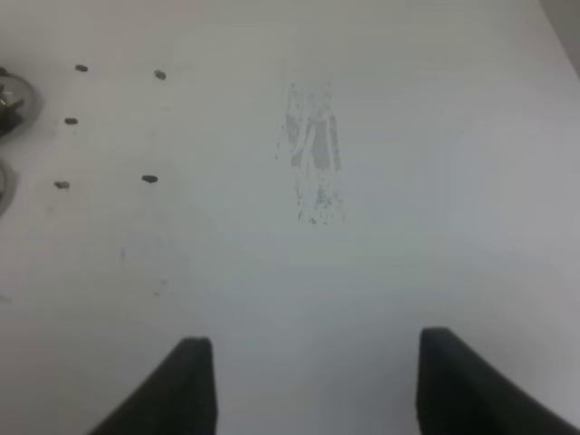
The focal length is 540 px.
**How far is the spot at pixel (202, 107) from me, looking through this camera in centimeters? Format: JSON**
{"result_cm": 51.2}

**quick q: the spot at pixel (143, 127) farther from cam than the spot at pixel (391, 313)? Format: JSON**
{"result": true}

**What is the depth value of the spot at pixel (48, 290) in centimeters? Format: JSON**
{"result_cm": 39.8}

